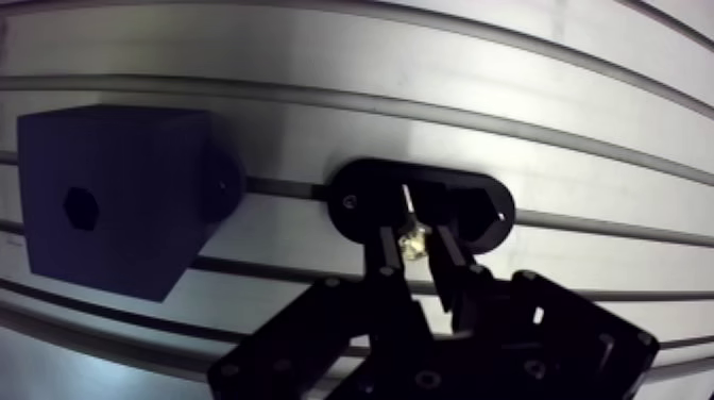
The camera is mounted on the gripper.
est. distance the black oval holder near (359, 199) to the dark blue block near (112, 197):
119 mm
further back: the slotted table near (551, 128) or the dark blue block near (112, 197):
the slotted table
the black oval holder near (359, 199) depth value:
208 mm
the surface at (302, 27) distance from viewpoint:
193 mm
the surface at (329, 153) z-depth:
211 mm
